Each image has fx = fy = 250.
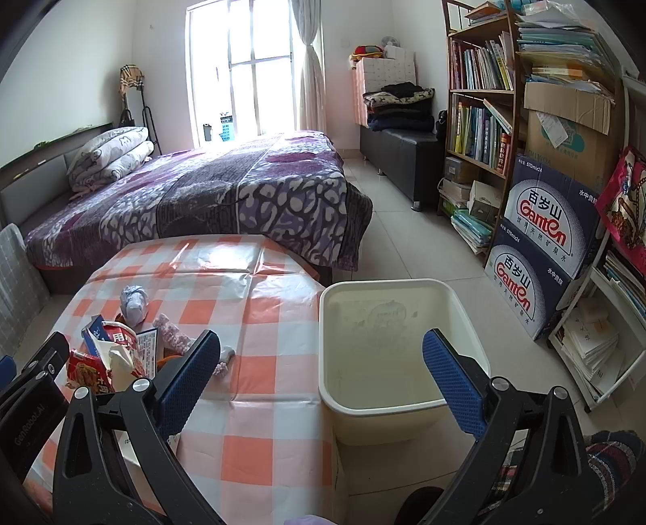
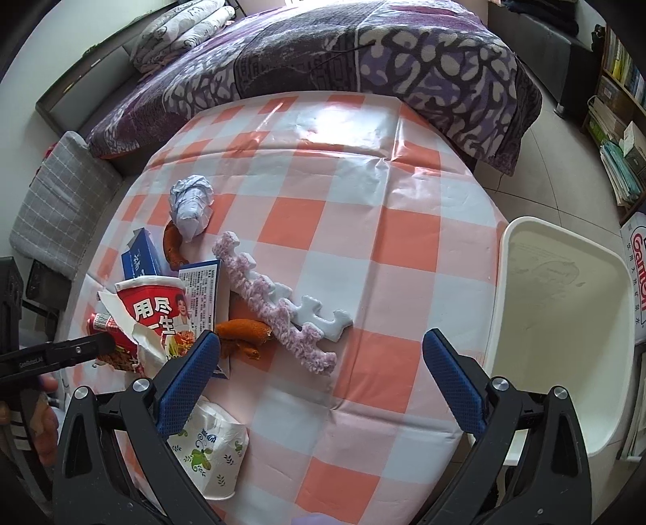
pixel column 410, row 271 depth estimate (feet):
0.6
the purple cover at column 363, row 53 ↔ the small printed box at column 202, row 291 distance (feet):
1.4
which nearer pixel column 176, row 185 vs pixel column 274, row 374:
pixel column 274, row 374
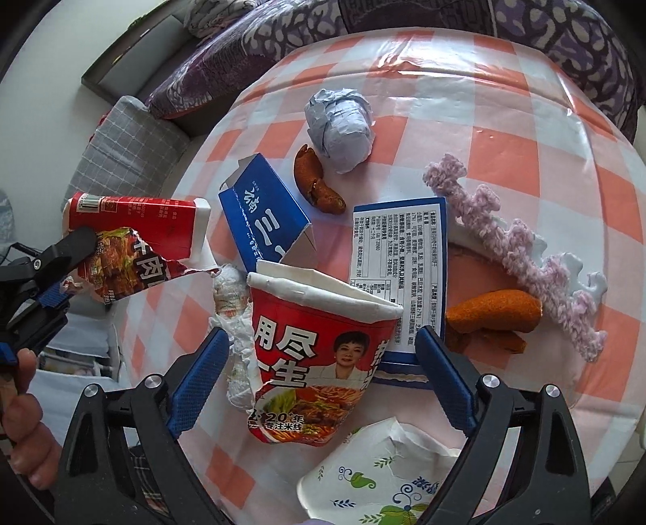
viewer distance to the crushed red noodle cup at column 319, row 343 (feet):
0.3
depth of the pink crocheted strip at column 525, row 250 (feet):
0.3
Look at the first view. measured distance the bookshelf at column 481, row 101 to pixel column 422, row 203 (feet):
2.1
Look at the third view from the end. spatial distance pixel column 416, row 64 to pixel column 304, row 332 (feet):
7.4
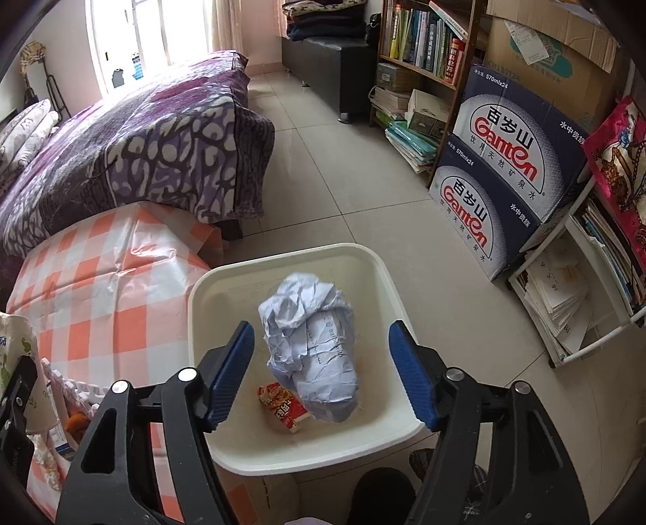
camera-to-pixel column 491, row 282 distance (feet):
1.9
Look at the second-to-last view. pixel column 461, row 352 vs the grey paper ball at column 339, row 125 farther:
grey paper ball at column 339, row 125
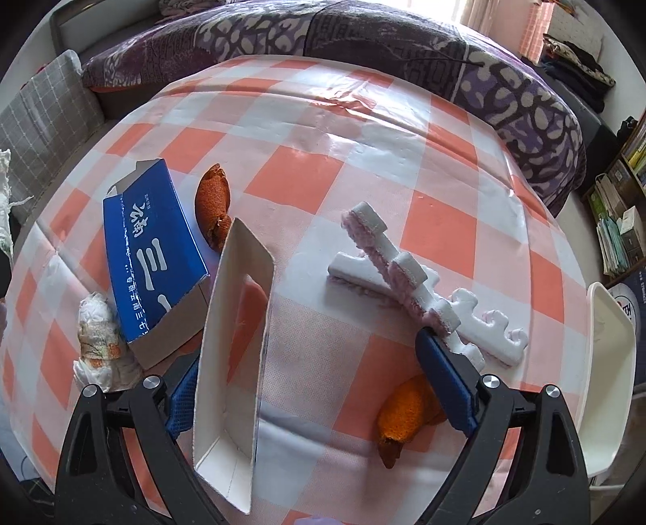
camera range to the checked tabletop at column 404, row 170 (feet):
0.6
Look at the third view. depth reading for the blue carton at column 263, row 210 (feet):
0.6
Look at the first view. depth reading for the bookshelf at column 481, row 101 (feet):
2.4
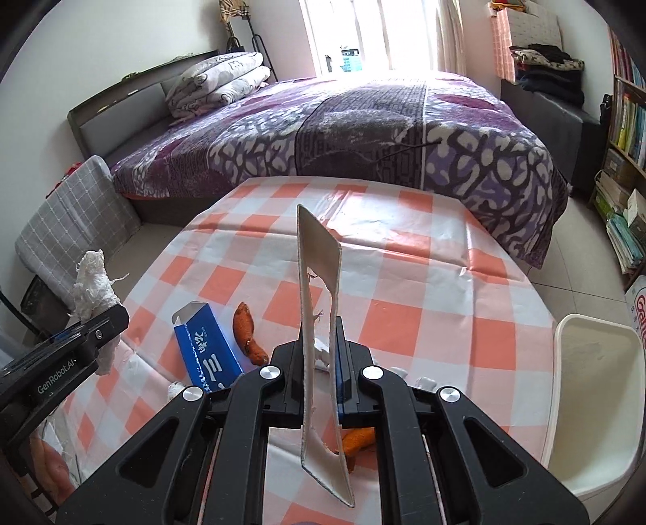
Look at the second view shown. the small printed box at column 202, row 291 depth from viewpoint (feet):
0.7
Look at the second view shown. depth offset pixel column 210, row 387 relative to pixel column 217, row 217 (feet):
-0.3
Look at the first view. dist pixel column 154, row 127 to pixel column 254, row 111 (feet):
4.0
